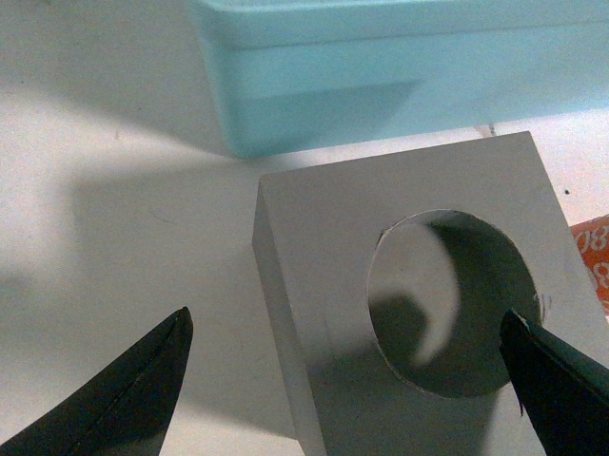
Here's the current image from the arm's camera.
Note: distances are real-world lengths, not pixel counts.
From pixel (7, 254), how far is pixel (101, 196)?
4.4cm
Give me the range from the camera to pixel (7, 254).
16.0cm
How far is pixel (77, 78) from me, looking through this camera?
18.6cm
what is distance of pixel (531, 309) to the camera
10.8cm
